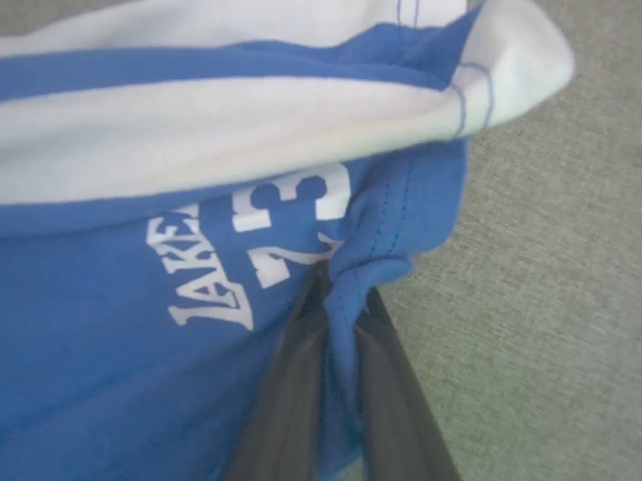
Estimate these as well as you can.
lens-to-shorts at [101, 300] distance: 90 mm
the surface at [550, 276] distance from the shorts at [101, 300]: 128 mm
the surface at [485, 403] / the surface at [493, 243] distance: 46 mm
